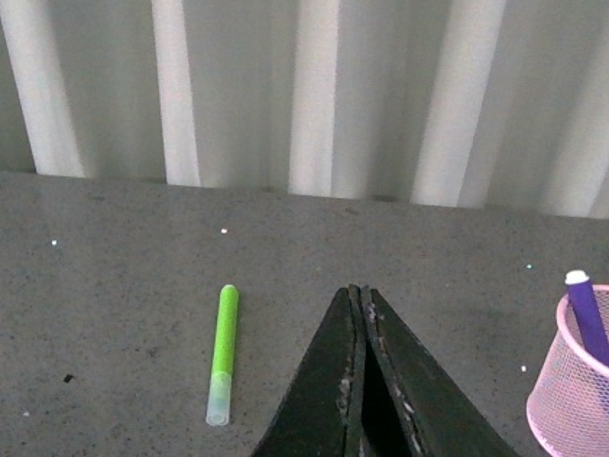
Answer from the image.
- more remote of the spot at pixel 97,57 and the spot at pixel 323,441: The spot at pixel 97,57
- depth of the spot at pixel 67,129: 64cm
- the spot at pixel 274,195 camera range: 66cm
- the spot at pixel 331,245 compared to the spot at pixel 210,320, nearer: The spot at pixel 210,320
